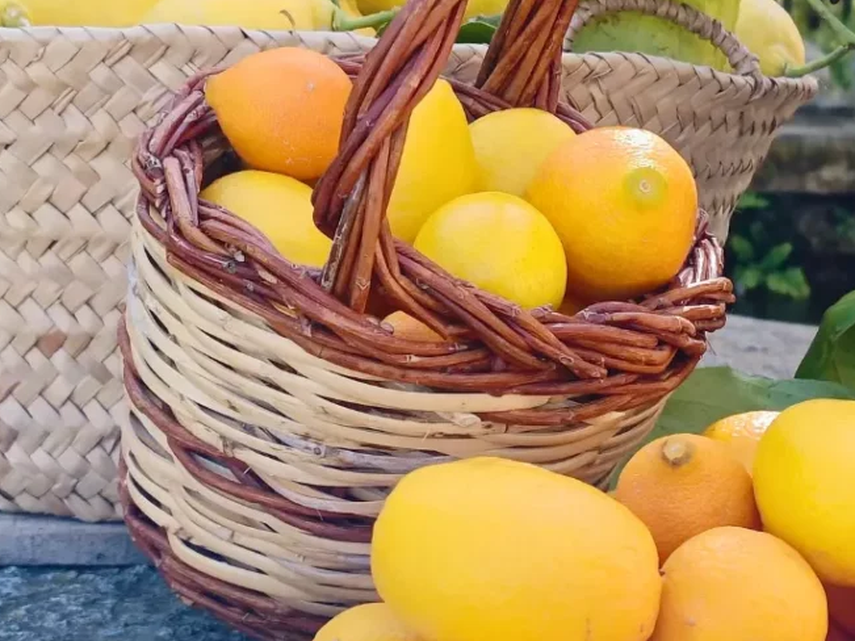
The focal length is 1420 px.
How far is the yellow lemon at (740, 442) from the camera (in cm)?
67.5
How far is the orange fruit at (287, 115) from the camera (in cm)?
66.6
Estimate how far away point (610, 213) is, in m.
0.65
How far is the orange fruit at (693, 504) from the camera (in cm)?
60.6
